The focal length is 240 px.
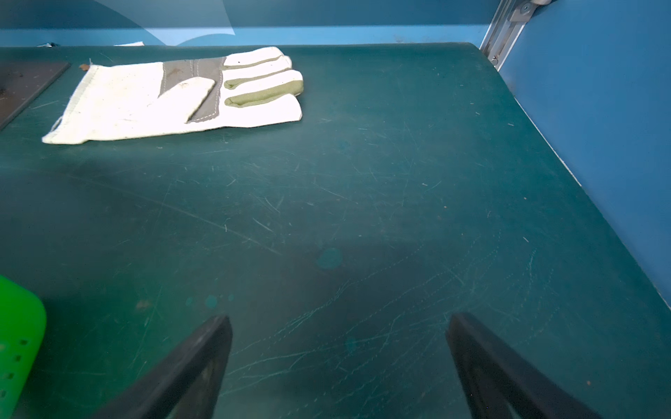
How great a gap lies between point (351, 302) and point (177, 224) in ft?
0.512

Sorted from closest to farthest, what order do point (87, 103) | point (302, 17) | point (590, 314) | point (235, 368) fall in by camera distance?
point (235, 368), point (590, 314), point (87, 103), point (302, 17)

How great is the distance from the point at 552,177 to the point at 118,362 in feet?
1.277

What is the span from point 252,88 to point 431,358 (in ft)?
1.003

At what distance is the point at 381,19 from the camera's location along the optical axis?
0.365 meters

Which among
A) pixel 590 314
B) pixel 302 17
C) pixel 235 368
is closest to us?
pixel 235 368

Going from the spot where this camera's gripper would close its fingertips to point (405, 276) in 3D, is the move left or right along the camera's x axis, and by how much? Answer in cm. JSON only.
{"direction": "right", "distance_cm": 5.0}

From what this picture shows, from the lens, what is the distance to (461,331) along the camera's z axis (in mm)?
90

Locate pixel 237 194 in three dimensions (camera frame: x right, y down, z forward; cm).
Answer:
(-8.8, -0.8, 21.5)

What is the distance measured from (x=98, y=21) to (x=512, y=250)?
0.606 m

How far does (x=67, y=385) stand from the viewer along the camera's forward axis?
0.455 ft

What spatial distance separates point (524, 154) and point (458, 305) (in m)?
0.191

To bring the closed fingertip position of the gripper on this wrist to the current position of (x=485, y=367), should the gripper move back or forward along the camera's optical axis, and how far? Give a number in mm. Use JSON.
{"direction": "back", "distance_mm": 19}

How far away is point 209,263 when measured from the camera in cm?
18.1

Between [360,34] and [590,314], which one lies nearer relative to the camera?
[590,314]

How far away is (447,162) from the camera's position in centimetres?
24.6

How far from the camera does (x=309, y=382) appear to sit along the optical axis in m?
0.142

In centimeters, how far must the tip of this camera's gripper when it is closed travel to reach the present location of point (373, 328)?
7.4

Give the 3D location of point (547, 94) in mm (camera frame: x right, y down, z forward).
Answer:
(253, -120, 278)

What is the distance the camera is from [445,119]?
285mm

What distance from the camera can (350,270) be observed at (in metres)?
0.180

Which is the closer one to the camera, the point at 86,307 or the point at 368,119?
the point at 86,307

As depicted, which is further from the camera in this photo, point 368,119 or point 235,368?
point 368,119

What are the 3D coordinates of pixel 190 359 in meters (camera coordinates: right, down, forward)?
(-0.044, 0.045, 0.072)

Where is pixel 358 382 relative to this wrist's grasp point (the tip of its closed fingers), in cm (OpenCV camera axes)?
(1.0, 5.0, 4.9)

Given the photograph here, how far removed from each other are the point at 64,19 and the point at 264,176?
1.406 ft

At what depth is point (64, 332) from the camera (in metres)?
0.153
